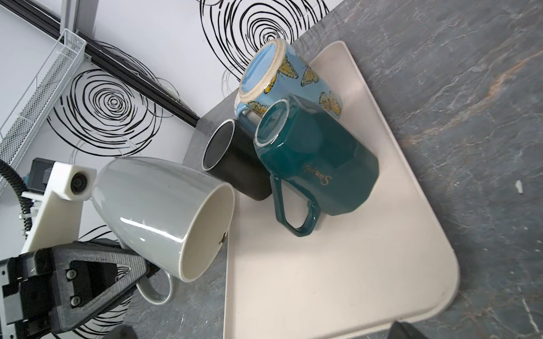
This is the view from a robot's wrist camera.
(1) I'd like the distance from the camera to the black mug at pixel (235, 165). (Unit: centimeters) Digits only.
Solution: 35.6
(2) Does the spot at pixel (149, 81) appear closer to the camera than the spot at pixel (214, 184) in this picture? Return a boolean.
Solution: false
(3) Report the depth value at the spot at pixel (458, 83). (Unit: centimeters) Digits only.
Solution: 25.3
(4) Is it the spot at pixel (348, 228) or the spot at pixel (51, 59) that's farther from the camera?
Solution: spot at pixel (51, 59)
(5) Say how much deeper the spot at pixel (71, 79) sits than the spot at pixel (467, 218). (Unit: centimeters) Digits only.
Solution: 54.9
